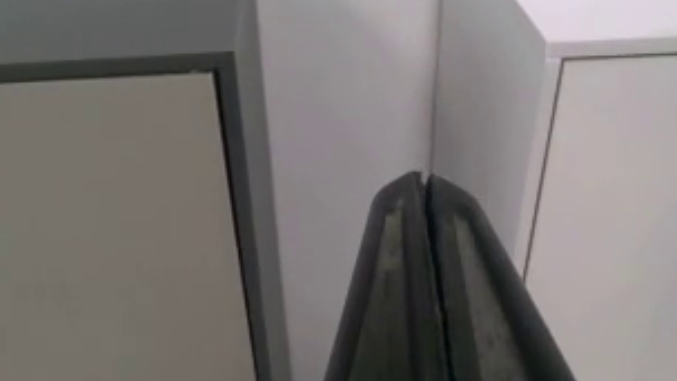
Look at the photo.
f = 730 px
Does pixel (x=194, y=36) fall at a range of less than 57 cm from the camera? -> Yes.
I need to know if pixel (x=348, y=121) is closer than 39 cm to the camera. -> No.
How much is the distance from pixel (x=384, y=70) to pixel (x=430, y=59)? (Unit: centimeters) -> 4.5
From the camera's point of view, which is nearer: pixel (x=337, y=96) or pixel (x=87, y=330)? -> pixel (x=87, y=330)
